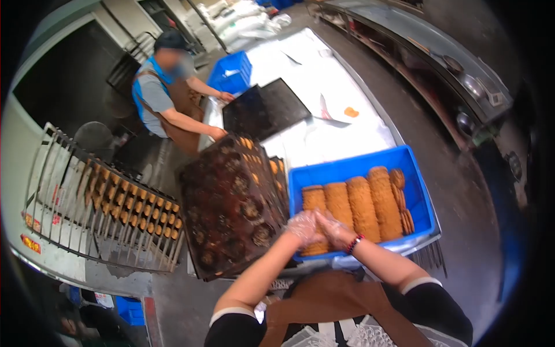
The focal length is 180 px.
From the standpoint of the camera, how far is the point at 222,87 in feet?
4.570

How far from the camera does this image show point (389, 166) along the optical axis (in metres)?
0.656

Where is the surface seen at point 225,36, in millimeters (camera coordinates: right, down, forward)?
(-581, -1684, 1812)

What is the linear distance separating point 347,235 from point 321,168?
0.295m

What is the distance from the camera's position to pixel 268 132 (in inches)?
43.45

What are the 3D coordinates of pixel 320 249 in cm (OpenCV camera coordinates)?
(16.7, 27.5, 52.9)

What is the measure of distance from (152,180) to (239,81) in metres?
1.894

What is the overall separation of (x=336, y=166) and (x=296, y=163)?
269 millimetres

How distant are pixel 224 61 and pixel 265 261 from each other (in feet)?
6.294

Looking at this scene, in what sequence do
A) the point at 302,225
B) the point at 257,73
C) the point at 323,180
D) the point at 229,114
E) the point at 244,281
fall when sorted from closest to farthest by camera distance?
the point at 244,281 < the point at 302,225 < the point at 323,180 < the point at 229,114 < the point at 257,73

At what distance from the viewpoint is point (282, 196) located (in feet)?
2.759

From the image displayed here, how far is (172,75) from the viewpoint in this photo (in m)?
0.979

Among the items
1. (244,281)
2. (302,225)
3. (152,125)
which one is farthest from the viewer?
(152,125)

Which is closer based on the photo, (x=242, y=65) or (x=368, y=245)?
(x=368, y=245)

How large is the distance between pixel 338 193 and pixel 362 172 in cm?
14.7

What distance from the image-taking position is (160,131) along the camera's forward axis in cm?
115.1

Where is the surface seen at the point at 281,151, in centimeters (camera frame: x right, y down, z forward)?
(6.6, -8.3, 101.7)

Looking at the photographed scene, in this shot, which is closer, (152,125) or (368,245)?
(368,245)

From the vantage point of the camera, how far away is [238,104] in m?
1.387

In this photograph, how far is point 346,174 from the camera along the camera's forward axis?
0.716 meters

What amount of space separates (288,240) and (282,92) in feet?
3.559

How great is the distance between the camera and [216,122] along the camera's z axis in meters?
1.355

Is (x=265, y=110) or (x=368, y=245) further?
(x=265, y=110)
